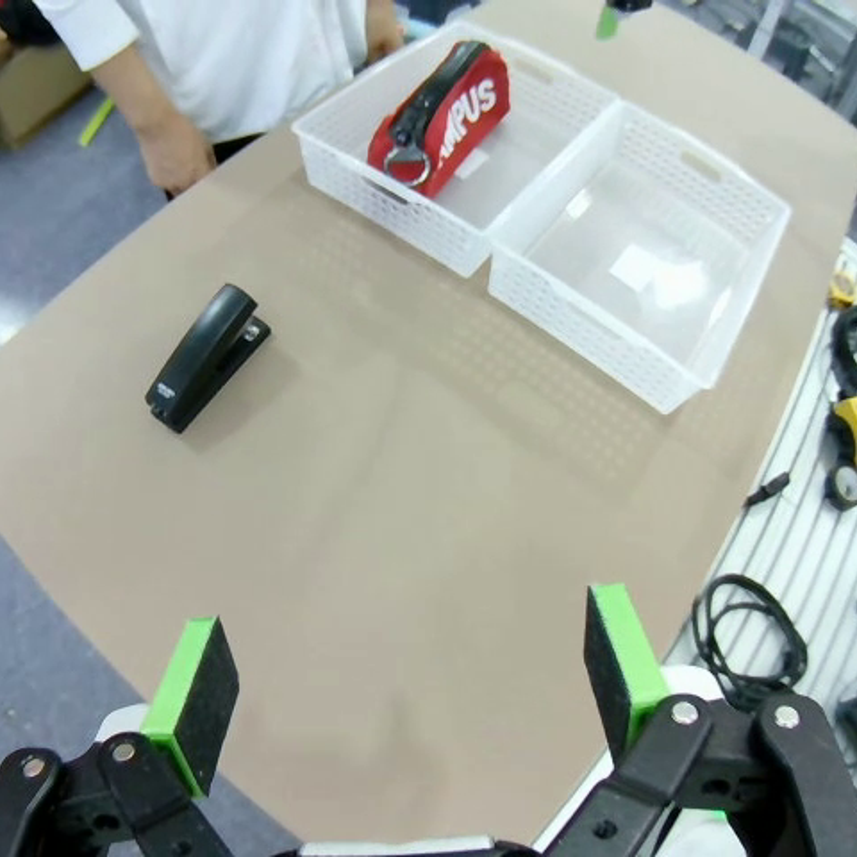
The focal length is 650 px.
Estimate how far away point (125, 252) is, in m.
0.587
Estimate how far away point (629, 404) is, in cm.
51.7
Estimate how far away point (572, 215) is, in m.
0.602
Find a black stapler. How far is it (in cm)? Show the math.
Location: (225, 334)
Opposite edges: (156, 415), (255, 299)
Size in pixels = sqrt((255 - 156)^2 + (415 - 299)^2) = 153 px
Actual size: about 11.7 cm
Distance = focal length * actual size / size in pixels = 650 * 11.7 / 153 = 49.7 cm
